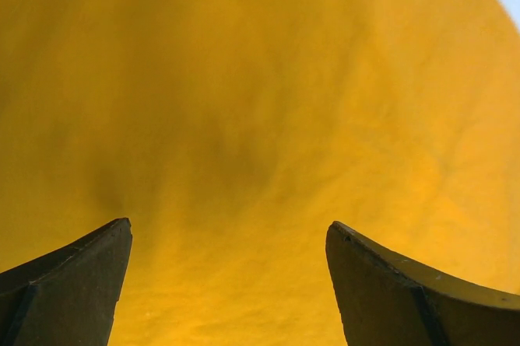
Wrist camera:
gripper pushed 9 centimetres where it points... still short of the orange fabric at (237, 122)? Write 1 for yes and 0 for no.
0
